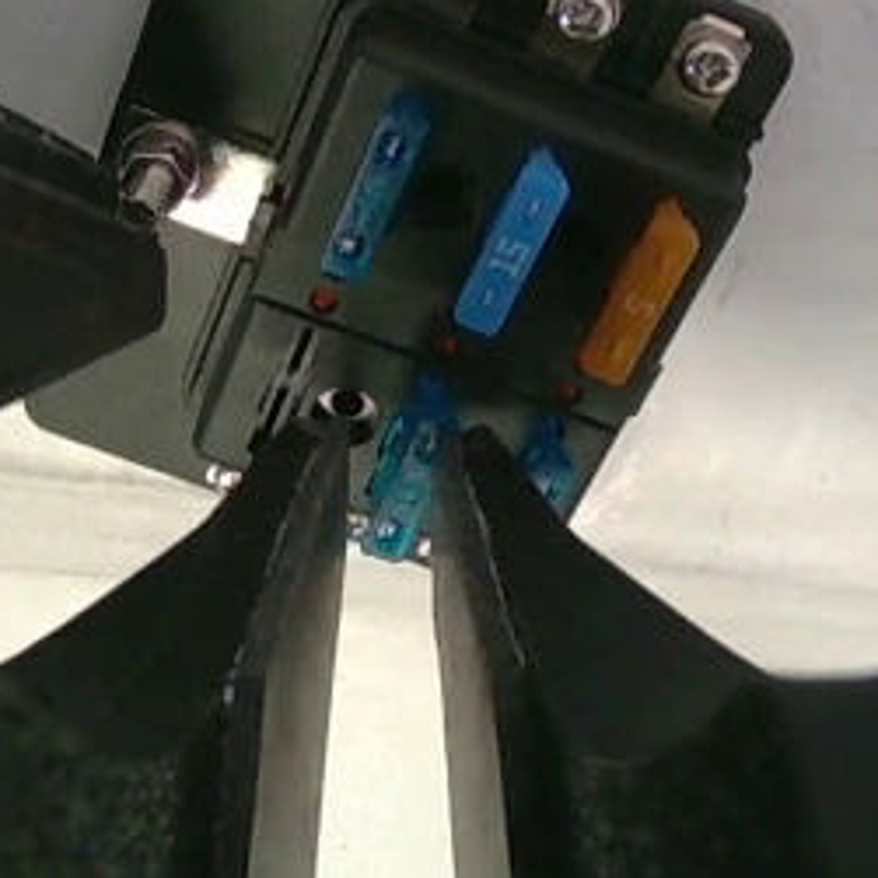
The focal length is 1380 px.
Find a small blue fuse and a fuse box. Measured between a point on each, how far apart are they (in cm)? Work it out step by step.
Small blue fuse: pixel (522, 225), depth ≈ 14.0 cm
Fuse box: pixel (439, 134), depth ≈ 14.5 cm
Difference in the image plane ≈ 1.3 cm
Depth difference = 14.5 − 14.0 = 0.5 cm
Total distance = √(difference in the image plane² + depth difference²) = √(1.3² + 0.5²) = 1.4 cm
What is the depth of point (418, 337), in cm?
15.5
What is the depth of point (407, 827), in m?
0.219
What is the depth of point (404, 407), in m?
0.159
